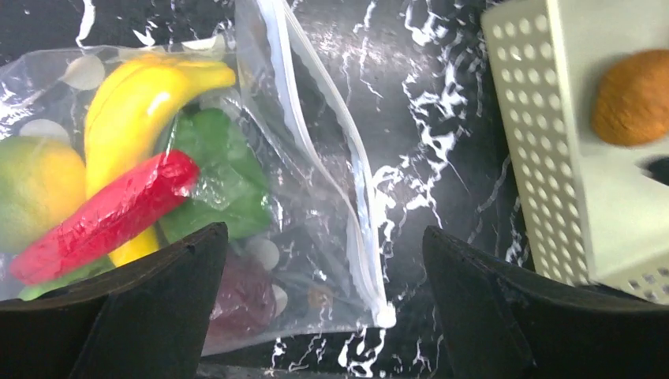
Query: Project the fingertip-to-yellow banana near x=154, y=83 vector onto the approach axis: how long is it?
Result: 8.3 cm.
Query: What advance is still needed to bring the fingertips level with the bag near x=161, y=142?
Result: 6.2 cm.
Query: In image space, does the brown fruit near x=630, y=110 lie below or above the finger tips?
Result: Above.
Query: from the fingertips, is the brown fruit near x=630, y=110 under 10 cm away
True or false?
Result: False.
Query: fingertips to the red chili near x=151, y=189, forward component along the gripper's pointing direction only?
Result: 3.5 cm.
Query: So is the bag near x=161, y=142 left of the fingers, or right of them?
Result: Left.
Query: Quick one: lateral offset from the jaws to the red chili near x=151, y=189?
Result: 9.2 cm to the left.
